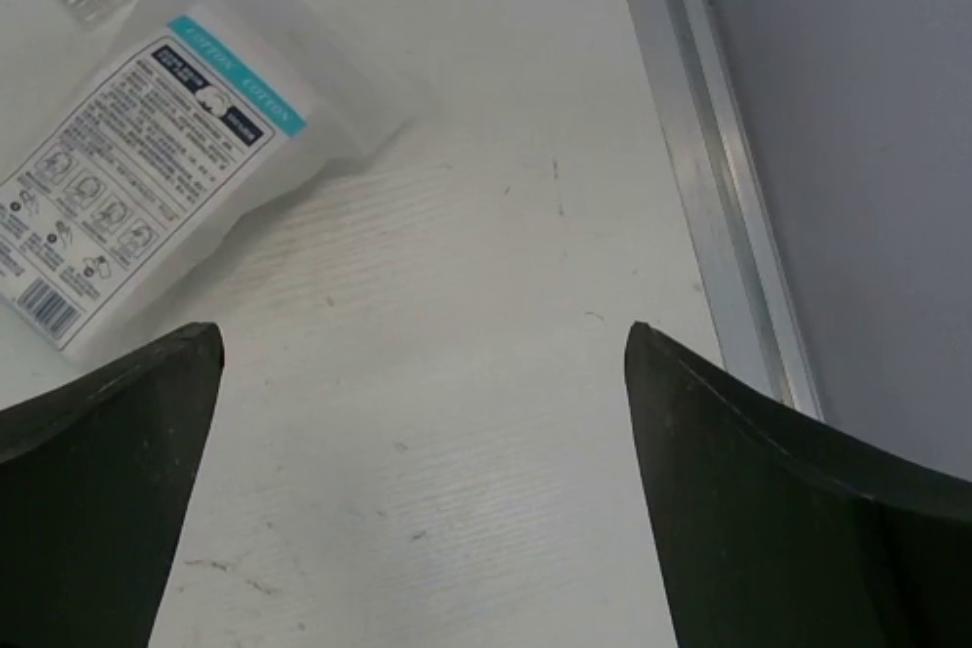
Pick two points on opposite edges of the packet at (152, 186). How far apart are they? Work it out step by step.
Physical size ≈ 16.5 cm
Edges: (31, 324), (308, 11)
Size in the image = √((308 - 31)² + (324 - 11)²) = 418 px
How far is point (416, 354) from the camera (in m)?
0.319
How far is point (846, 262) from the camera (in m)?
0.339
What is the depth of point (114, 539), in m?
0.106
